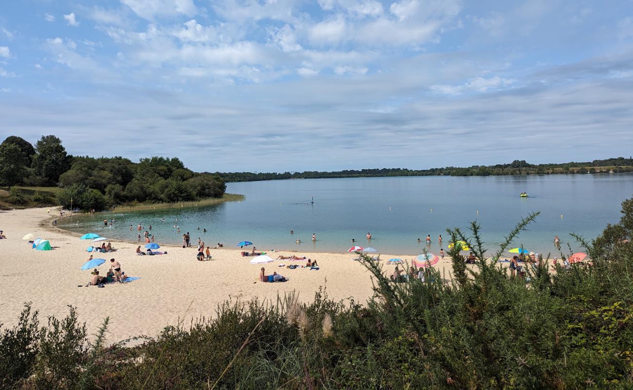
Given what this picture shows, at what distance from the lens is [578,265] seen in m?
5.23

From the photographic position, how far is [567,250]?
2712 centimetres

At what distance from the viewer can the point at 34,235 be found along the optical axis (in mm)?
31094

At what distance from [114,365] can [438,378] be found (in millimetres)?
4594

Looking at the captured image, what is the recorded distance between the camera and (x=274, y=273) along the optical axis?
1812 cm

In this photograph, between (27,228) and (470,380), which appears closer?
(470,380)

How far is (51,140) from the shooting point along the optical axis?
76.9 meters

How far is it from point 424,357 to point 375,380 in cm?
49

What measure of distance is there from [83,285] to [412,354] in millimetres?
17653

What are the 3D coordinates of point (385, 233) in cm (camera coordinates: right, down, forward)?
(770, 424, 3850)

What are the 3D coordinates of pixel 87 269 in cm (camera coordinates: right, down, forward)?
(-1289, 420, 1952)

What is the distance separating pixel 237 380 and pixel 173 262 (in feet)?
68.8

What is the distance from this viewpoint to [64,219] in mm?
49219

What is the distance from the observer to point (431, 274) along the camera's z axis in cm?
518

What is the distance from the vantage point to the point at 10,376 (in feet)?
10.0

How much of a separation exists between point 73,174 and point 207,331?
76.1m

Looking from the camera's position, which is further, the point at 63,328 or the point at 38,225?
the point at 38,225

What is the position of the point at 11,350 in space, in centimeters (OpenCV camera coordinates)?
(-284, 144, 323)

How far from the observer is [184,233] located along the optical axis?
3969 centimetres

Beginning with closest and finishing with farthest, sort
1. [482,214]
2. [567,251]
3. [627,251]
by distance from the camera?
[627,251]
[567,251]
[482,214]

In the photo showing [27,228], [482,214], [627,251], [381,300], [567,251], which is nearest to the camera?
[381,300]

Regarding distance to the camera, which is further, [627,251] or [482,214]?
[482,214]

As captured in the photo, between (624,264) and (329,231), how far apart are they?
36737 mm
